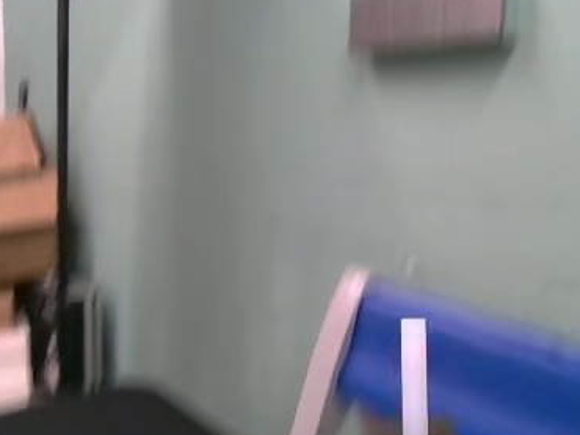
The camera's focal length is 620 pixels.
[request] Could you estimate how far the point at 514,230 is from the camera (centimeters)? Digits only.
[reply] 71.8
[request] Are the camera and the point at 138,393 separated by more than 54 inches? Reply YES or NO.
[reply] NO
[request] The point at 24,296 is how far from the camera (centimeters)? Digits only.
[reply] 191.0
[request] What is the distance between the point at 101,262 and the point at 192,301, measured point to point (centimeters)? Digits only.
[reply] 54.6
